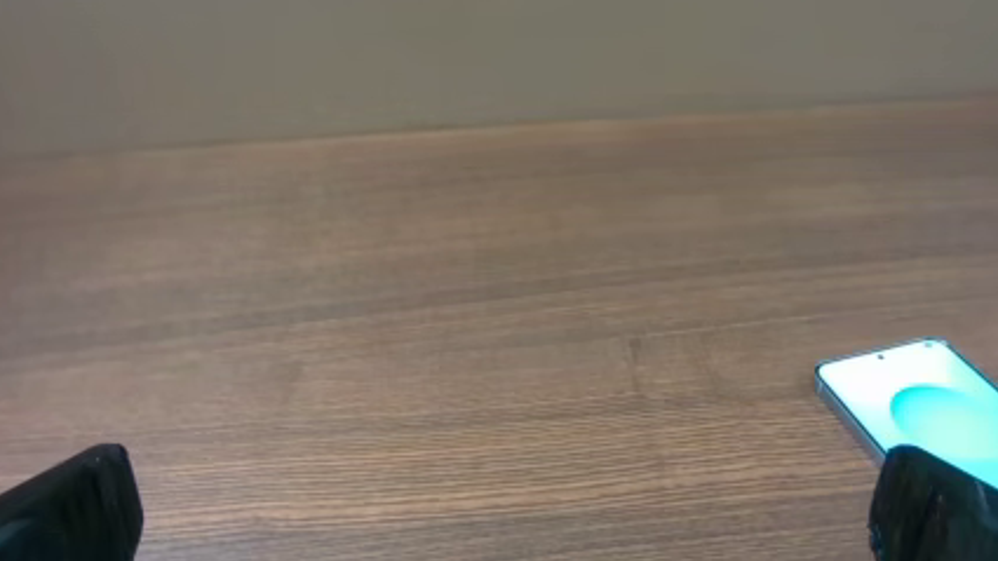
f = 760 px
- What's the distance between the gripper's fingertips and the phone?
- 295mm
